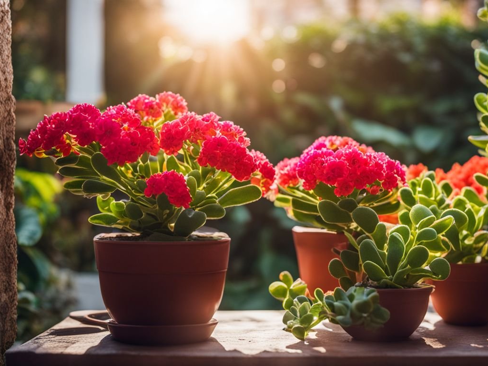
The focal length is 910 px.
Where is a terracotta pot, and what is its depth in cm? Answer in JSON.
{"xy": [161, 279], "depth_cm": 98.7}
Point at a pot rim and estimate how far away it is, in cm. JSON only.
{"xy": [157, 243], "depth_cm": 98.4}
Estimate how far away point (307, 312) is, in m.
1.012
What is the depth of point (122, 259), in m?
0.992
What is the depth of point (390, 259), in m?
0.993
